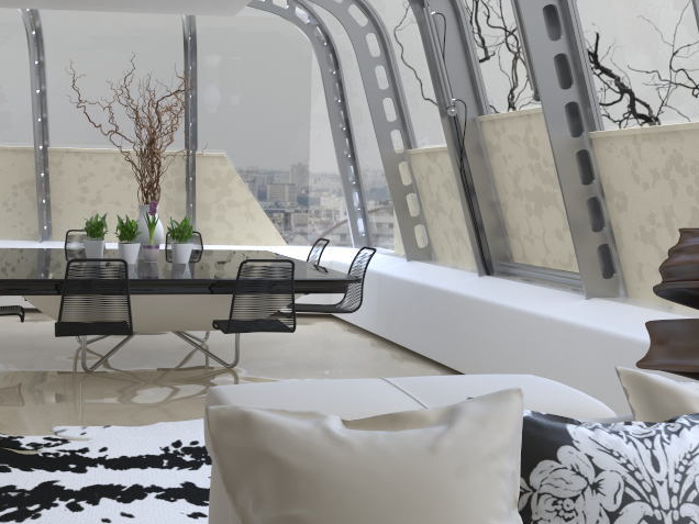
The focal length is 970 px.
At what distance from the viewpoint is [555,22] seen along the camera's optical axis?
19.1ft

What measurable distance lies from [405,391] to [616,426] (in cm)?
59

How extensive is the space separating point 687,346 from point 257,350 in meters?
5.06

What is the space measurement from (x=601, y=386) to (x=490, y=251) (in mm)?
2166

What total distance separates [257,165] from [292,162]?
0.38 meters

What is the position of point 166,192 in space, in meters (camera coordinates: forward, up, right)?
(10.46, 0.75, -1.96)

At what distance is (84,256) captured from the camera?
7.89m

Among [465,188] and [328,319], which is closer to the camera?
[465,188]

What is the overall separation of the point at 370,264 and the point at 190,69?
9.17 ft

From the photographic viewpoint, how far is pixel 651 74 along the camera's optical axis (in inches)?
204

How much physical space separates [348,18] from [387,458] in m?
7.25

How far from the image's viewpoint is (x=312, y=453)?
1.73m

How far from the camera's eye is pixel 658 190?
5.32 meters

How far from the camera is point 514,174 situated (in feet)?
22.6

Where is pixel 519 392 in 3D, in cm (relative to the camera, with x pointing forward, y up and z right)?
(188, -25, 33)

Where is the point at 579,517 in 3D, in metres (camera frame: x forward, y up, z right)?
(1.76, -0.46, 0.41)

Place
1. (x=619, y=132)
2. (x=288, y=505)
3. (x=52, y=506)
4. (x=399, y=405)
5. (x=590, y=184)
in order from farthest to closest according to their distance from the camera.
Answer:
(x=590, y=184) > (x=619, y=132) > (x=52, y=506) > (x=399, y=405) > (x=288, y=505)

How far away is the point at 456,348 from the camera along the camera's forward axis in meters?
7.16

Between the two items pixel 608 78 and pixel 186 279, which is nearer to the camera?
pixel 608 78

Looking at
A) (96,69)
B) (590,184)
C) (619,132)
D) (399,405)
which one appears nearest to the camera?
(399,405)

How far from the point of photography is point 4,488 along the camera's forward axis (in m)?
4.29

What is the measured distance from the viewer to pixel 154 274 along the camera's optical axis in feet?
21.2

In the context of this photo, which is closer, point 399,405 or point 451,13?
point 399,405
